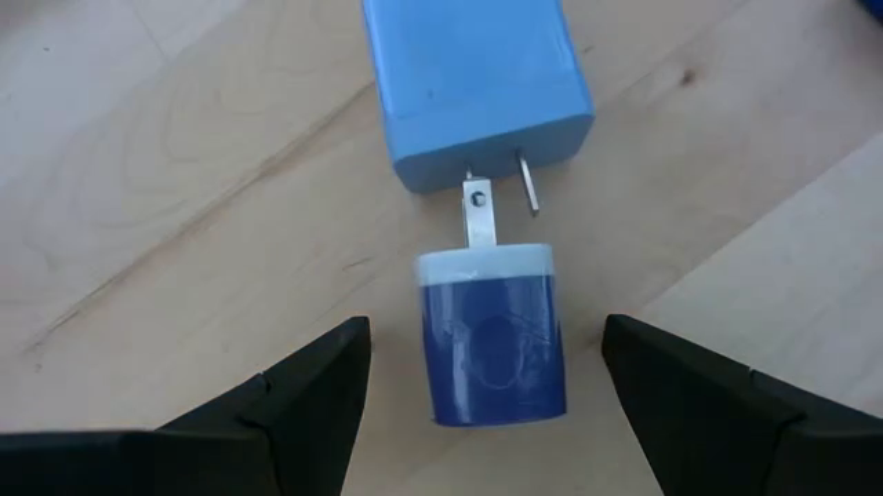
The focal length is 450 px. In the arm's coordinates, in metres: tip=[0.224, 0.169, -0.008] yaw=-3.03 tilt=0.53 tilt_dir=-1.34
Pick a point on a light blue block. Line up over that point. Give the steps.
Light blue block: at (476, 83)
Going straight down, the gripper lands at: (486, 330)
Gap right in the picture ≈ -0.002 m
Gap up in the picture ≈ 0.053 m
Picture right, in the arm's axes = (cos(yaw), sin(yaw)) = (cos(-3.03), sin(-3.03)) = (-0.994, -0.111)
Picture up, in the arm's axes = (-sin(yaw), cos(yaw)) = (0.111, -0.994)
Move = gap right × picture right + gap up × picture up = -0.002 × (-0.994, -0.111) + 0.053 × (0.111, -0.994) = (0.008, -0.052) m
Target = tip + move = (0.224, 0.169) + (0.008, -0.052) = (0.232, 0.117) m
Distance to move = √(0.008² + (-0.052)²) = 0.053 m
Lined up before moving (within 0.02 m)? 0.053 ≥ 0.02, so no
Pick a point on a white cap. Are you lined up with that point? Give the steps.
White cap: at (486, 263)
Going straight down, the gripper lands at: (486, 330)
Gap right in the picture ≈ -0.001 m
Gap up in the picture ≈ 0.013 m
Picture right, in the arm's axes = (cos(yaw), sin(yaw)) = (cos(-3.03), sin(-3.03)) = (-0.994, -0.111)
Picture up, in the arm's axes = (-sin(yaw), cos(yaw)) = (0.111, -0.994)
Move = gap right × picture right + gap up × picture up = -0.001 × (-0.994, -0.111) + 0.013 × (0.111, -0.994) = (0.002, -0.013) m
Target = tip + move = (0.224, 0.169) + (0.002, -0.013) = (0.226, 0.156) m
Distance to move = √(0.002² + (-0.013)²) = 0.013 m
Lined up (within 0.02 m)? 0.013 < 0.02, so yes
